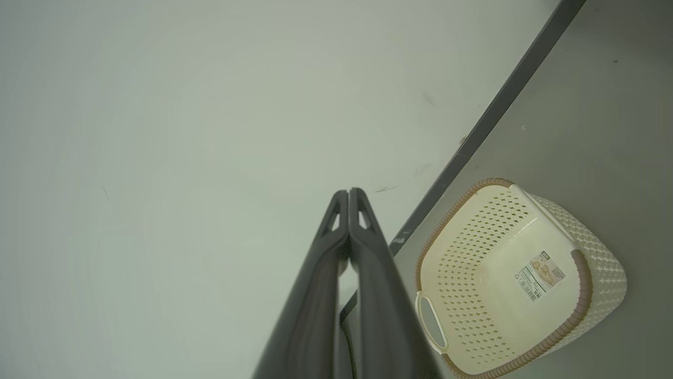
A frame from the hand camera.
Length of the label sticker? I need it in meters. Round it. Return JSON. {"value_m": 0.07}
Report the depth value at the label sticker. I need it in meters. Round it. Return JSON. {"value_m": 0.39}
